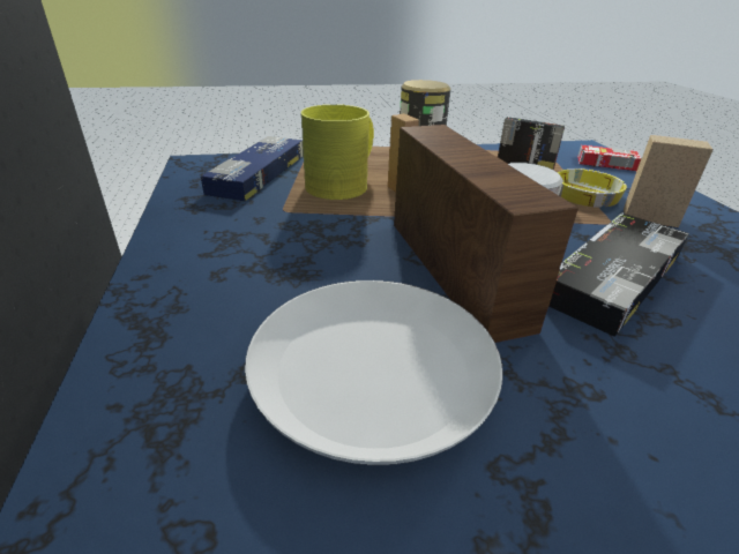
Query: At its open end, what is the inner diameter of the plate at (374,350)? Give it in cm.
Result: 17.3 centimeters
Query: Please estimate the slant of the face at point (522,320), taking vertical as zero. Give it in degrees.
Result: 0 deg
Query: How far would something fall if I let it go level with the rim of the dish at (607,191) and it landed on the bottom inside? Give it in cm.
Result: 1.8 centimeters
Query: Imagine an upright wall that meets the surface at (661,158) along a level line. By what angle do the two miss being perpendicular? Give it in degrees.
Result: 90 deg
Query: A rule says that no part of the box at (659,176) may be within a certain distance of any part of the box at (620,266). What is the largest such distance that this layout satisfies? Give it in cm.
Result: 5.4 centimeters
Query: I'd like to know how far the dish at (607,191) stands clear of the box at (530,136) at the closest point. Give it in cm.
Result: 3.8 centimeters
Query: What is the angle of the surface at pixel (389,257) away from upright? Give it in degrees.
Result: 90 deg
